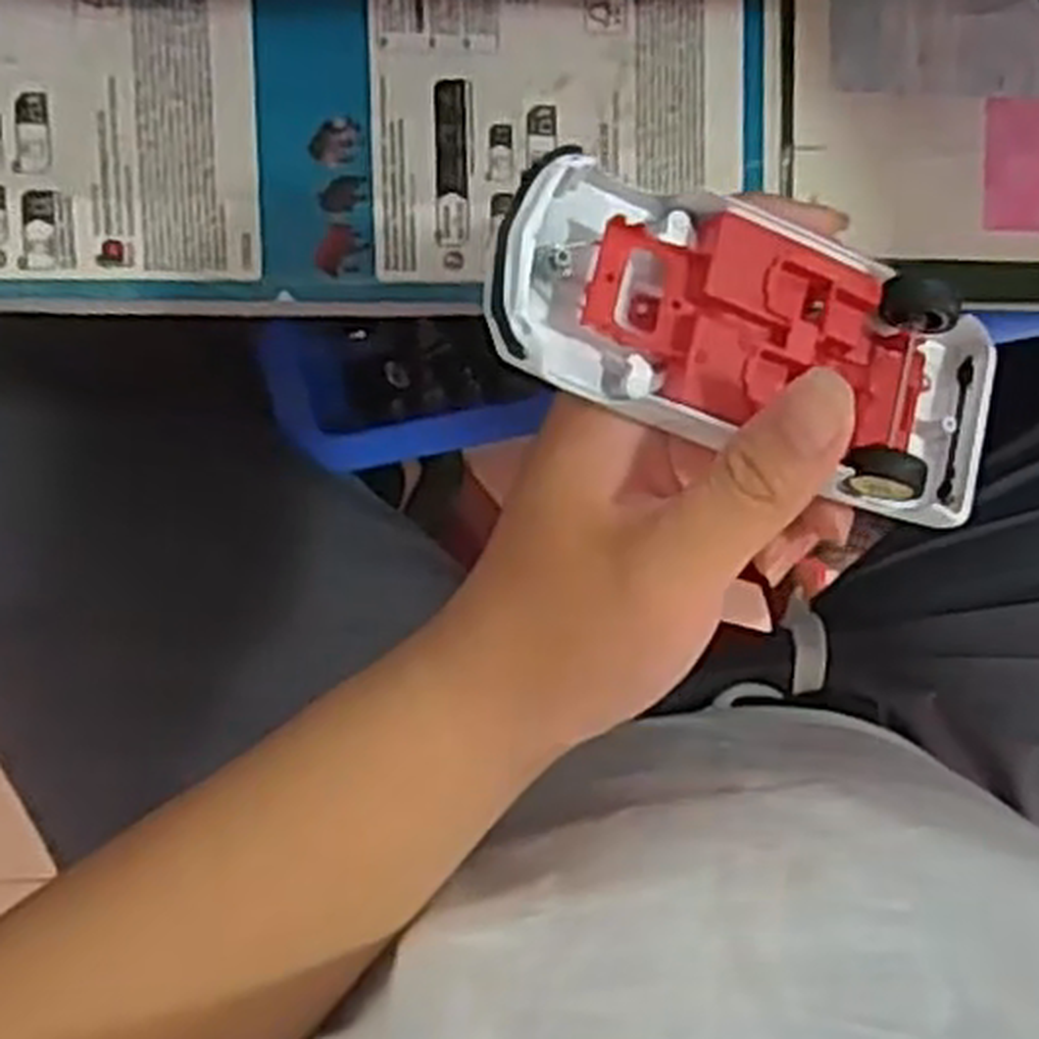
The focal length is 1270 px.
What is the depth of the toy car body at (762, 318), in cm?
30.0
